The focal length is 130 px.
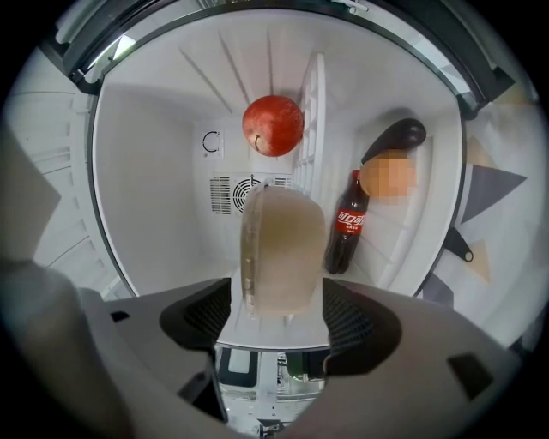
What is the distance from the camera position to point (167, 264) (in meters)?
0.196

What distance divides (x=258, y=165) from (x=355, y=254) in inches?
11.66

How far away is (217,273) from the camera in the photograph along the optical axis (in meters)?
0.288

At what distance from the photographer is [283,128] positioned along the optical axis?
132 mm

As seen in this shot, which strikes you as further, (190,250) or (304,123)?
(190,250)

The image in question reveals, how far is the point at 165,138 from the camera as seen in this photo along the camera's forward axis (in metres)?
0.165

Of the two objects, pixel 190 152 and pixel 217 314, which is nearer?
pixel 217 314

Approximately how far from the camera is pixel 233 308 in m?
0.206

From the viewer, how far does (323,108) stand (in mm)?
91

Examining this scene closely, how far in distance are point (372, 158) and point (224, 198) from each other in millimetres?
299

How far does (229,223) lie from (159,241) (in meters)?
0.156

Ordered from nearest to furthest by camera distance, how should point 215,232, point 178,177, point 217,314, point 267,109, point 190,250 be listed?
point 217,314, point 267,109, point 178,177, point 190,250, point 215,232

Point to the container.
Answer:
(279, 249)

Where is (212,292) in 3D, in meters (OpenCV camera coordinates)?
(-0.036, 0.043, 0.064)

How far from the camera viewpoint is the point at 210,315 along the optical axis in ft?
0.198

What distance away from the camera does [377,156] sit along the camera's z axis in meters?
0.154

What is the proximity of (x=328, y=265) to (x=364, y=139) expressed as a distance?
0.989 feet

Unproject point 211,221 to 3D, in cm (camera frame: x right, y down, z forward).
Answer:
(-15.7, 1.0, 30.2)
